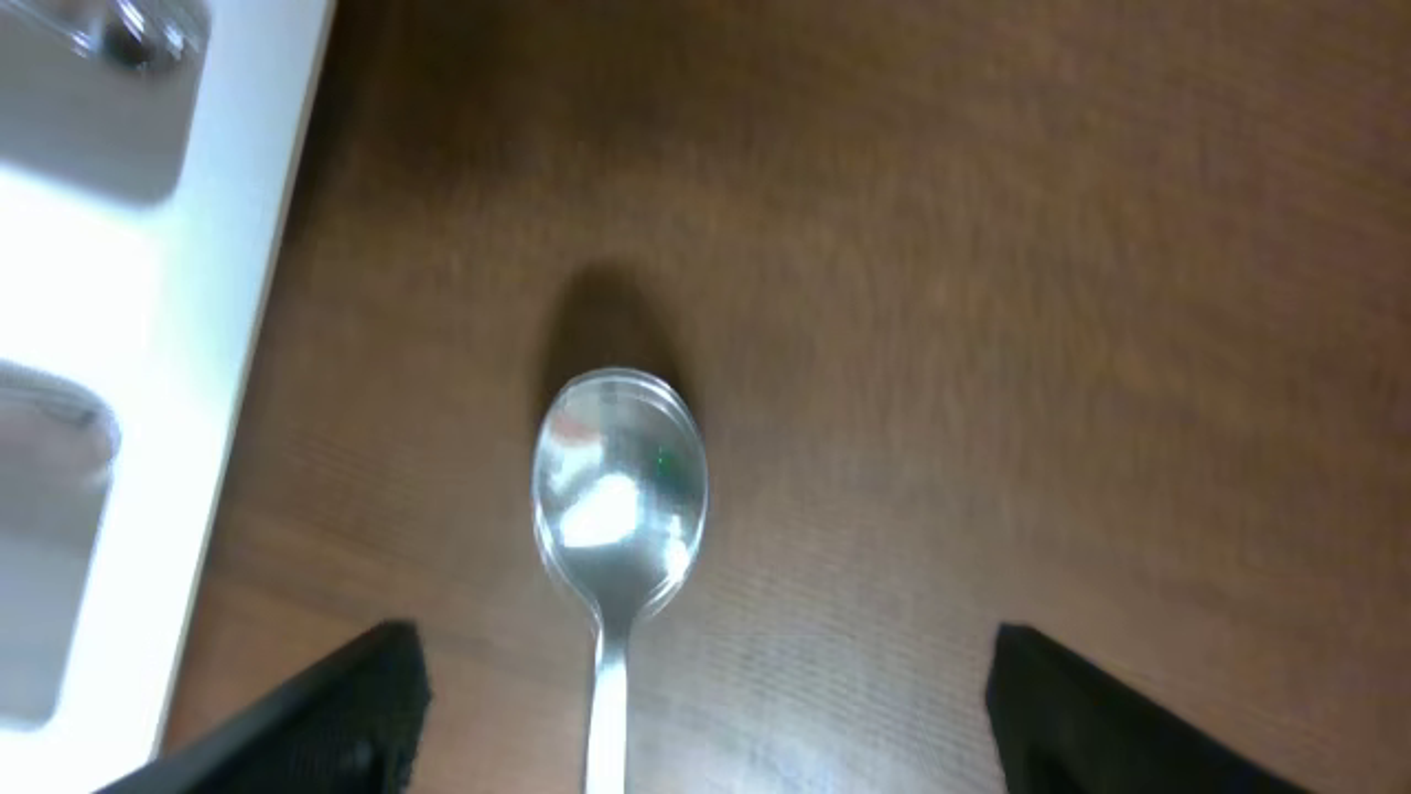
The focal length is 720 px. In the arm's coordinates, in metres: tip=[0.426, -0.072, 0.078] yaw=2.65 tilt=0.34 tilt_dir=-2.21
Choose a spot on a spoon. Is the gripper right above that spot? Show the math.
Spoon: pixel (620, 453)
Going straight down, the gripper lands at: (684, 511)
Gap right in the picture ≈ -0.015 m
Gap up in the picture ≈ 0.015 m
Picture right, in the arm's axes = (cos(yaw), sin(yaw)) = (cos(2.65), sin(2.65)) = (-0.882, 0.472)
Picture up, in the arm's axes = (-sin(yaw), cos(yaw)) = (-0.472, -0.882)
Move = gap right * picture right + gap up * picture up = -0.015 * (-0.882, 0.472) + 0.015 * (-0.472, -0.882) = (0.006, -0.020) m
Goal = tip + move = (0.426, -0.072) + (0.006, -0.020) = (0.432, -0.092) m
Distance to move = sqrt(0.006^2 + (-0.020)^2) = 0.021 m
Lined up (within 0.02 m)? 0.021 >= 0.02, so no
